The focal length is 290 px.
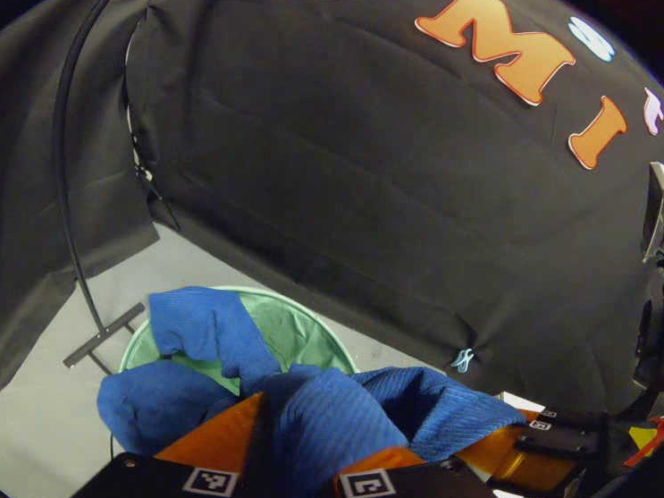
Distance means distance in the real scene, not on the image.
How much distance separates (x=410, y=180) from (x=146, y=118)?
30.92 inches

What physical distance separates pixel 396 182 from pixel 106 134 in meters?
0.828

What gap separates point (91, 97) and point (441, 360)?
1717 millimetres

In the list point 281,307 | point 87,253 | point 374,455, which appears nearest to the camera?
point 374,455

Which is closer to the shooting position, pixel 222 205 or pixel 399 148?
pixel 399 148

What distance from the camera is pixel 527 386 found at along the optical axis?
102.8 centimetres

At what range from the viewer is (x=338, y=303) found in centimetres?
102.5

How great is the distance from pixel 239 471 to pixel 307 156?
723mm

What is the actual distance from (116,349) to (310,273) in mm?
658

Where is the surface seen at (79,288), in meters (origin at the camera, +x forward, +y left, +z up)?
(0.566, 0.704, -0.110)

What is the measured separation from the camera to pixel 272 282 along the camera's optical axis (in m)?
0.948

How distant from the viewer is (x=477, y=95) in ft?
1.683

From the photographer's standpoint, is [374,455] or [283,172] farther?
[283,172]

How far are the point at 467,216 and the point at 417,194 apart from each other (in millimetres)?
166

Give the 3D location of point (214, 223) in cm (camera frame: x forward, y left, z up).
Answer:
(87.8, 38.0, 10.2)

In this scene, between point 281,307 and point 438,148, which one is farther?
point 438,148

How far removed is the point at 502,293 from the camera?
890 mm

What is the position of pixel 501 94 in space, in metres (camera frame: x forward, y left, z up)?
(0.494, -0.415, 0.423)

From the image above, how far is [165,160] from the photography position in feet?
2.433

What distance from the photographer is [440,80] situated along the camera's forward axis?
19.93 inches

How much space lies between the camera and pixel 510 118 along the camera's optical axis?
1.749 ft

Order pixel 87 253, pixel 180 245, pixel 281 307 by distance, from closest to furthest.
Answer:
pixel 281 307
pixel 87 253
pixel 180 245

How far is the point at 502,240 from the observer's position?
76.5 centimetres
